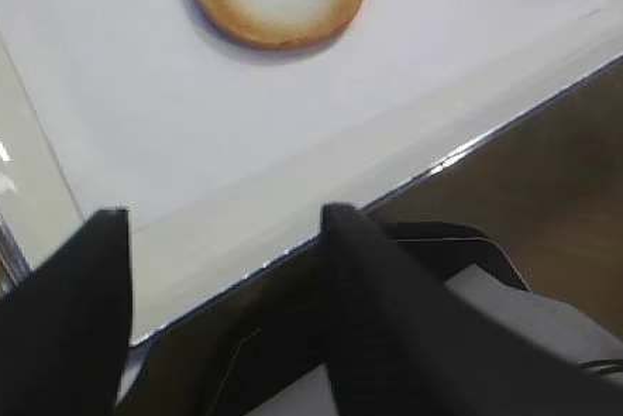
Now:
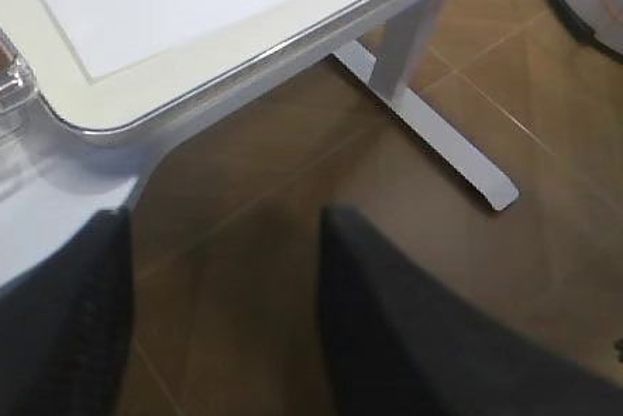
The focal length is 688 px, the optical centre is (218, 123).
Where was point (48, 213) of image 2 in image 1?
hidden
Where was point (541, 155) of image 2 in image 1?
hidden
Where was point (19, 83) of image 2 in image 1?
hidden
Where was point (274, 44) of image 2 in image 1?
[292, 207]
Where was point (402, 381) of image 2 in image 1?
on the gripper
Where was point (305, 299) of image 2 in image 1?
hidden
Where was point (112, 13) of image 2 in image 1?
[120, 152]
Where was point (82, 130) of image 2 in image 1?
hidden
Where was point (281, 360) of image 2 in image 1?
hidden
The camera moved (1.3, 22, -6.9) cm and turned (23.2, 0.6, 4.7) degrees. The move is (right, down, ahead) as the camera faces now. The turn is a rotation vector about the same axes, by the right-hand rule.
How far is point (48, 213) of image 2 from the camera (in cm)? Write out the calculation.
Match in image 1: hidden, so can't triangulate
Depth ≈ 32.1 cm
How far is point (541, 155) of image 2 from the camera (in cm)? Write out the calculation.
Match in image 1: hidden, so can't triangulate
Depth ≈ 126.1 cm
